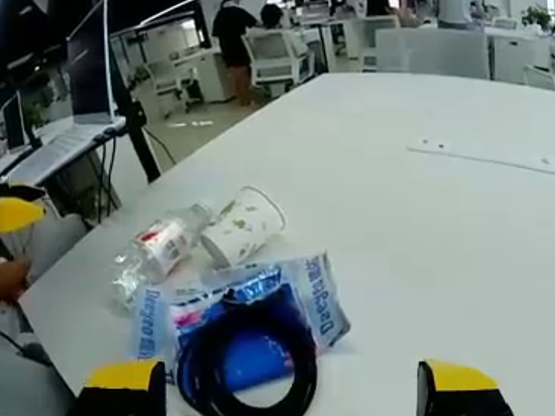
Query: How wide do my fingers need to spread to hold the paper cup at pixel (253, 217) (millimeters)?
Result: 56 mm
Query: In the real world, how long is the paper cup at pixel (253, 217) (millimeters)?
Result: 90 mm
Query: How far is the paper cup at pixel (253, 217) from me, looking through this camera (millimeters)?
Result: 345 mm
